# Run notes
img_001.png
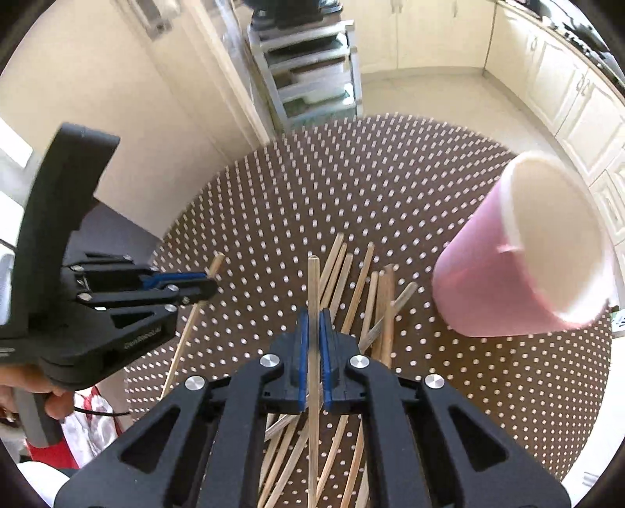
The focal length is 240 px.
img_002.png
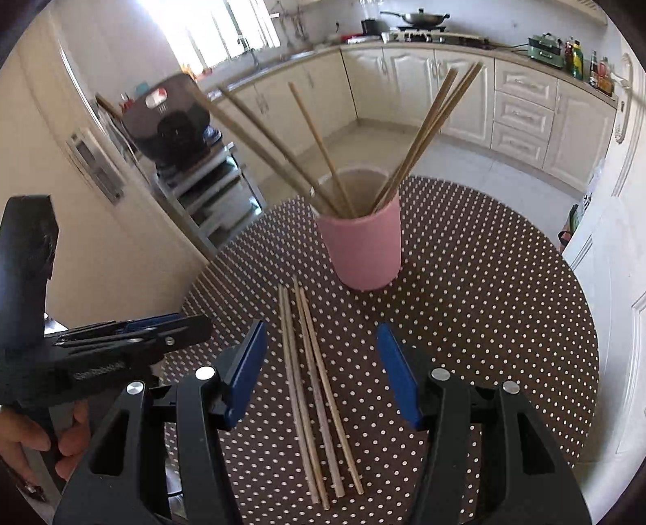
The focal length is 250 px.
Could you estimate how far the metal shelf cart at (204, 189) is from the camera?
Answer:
81.0 cm
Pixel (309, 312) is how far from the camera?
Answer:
27.3 cm
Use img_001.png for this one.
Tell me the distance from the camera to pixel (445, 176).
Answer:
18.4 cm
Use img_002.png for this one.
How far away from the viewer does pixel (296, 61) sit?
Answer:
132.8 cm
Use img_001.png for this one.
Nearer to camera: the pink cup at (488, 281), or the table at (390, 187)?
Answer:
the pink cup
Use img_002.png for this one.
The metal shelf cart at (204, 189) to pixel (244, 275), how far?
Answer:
64.0 cm
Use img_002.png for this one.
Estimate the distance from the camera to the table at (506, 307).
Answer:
21.2 cm
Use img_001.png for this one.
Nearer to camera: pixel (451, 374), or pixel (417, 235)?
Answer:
pixel (451, 374)
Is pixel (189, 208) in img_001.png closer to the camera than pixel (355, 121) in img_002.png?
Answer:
yep
